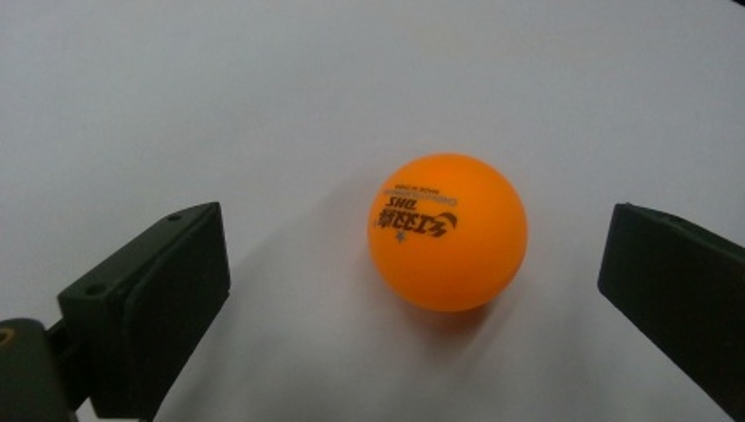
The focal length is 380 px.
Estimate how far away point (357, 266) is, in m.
0.113
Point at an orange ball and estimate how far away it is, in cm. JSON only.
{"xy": [448, 232], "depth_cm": 8.1}
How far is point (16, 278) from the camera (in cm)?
10.1
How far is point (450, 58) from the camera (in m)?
0.157
